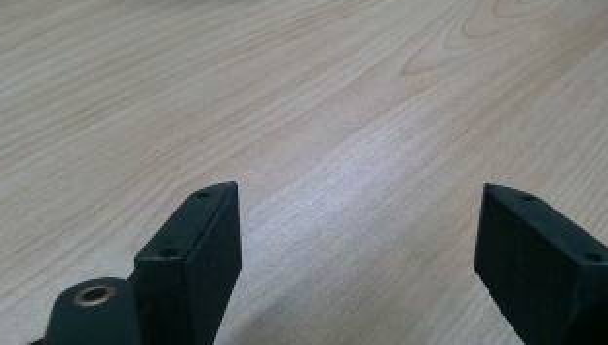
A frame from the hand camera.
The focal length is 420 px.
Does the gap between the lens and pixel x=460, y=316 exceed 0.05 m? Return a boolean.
True

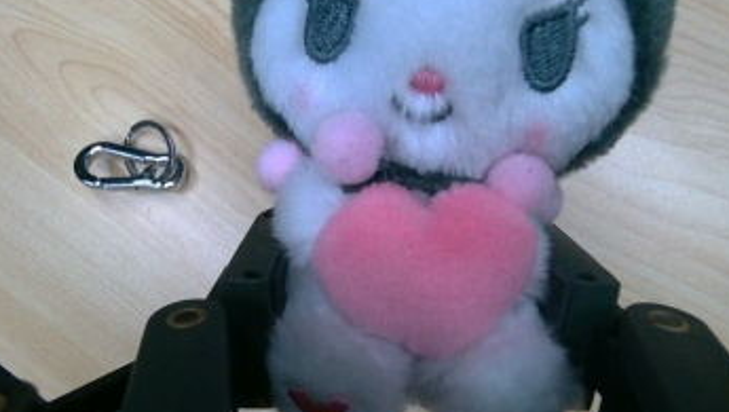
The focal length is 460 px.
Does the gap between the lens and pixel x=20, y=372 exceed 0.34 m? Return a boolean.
False

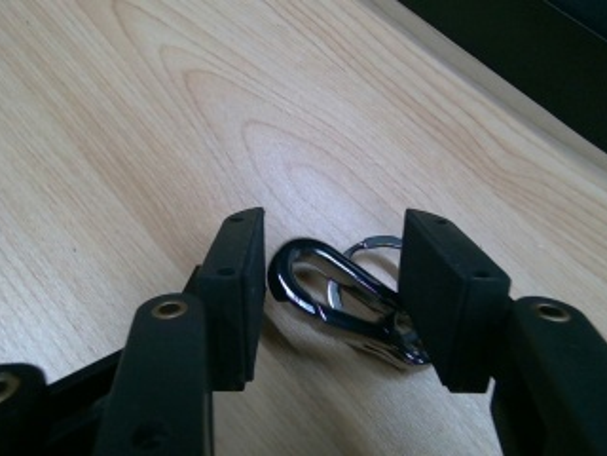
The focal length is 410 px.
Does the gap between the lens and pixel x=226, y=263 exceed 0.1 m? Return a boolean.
False

